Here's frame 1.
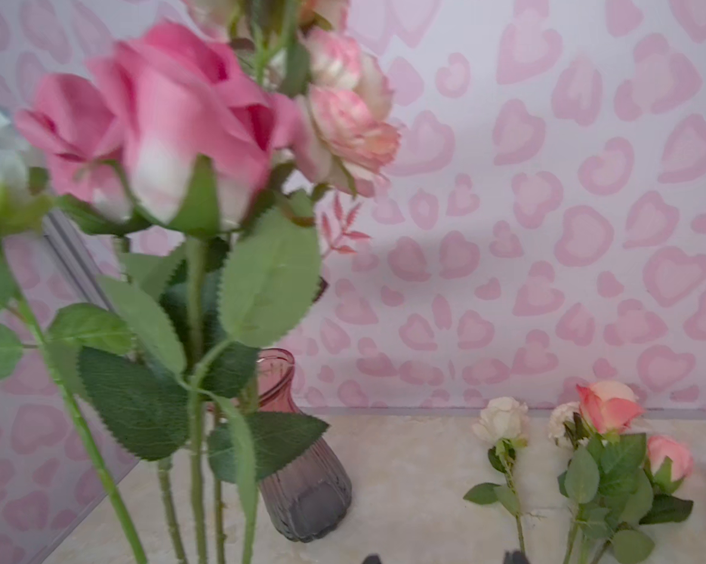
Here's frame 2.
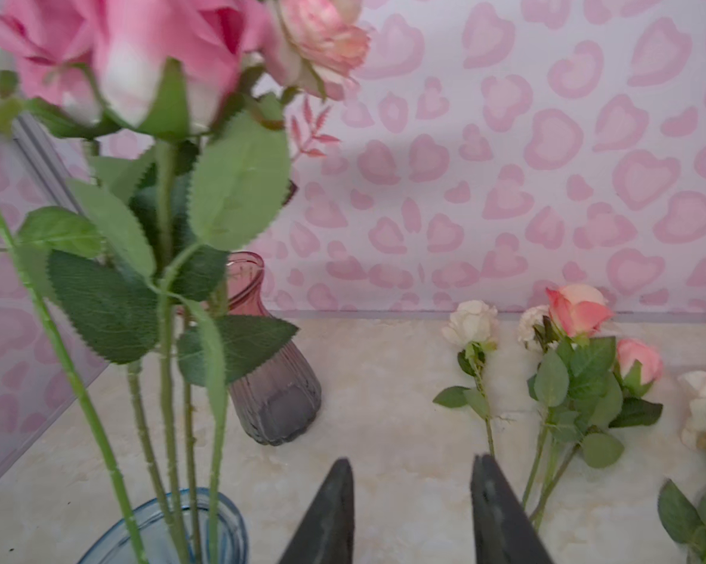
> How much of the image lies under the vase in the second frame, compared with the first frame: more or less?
more
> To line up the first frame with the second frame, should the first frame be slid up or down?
up
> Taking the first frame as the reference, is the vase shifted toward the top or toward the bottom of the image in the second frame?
toward the top
